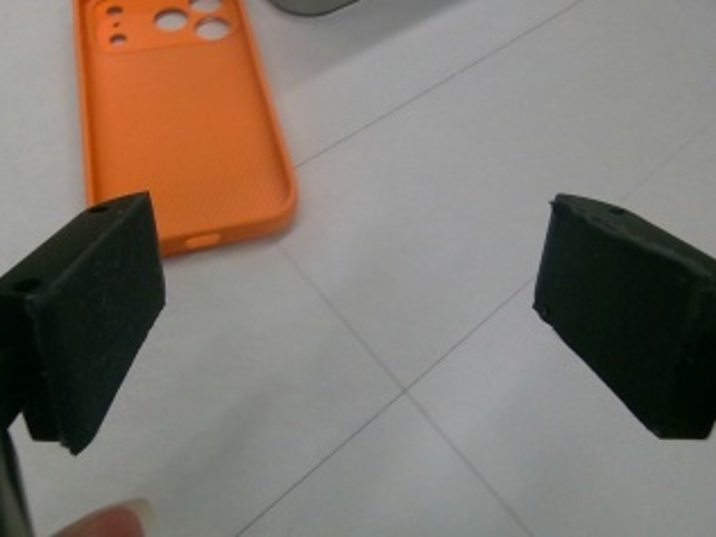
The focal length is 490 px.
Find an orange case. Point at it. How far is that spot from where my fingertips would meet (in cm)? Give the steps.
Where the fingertips would meet: pixel (339, 244), depth: about 10.8 cm
Orange case: pixel (182, 134), depth: about 20.2 cm
Ahead = object depth - fingertip depth = 20.2 - 10.8 = 9.4 cm
Right of the fingertips: about -6.0 cm
Down from the fingertips: about -4.9 cm
Straight-line distance = sqrt(ahead^2 + right^2 + down^2) = sqrt(9.4^2 + (-6.0)^2 + (-4.9)^2) = 12.2 cm
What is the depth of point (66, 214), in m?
0.183
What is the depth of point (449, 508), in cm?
14.5
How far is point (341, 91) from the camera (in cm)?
22.1
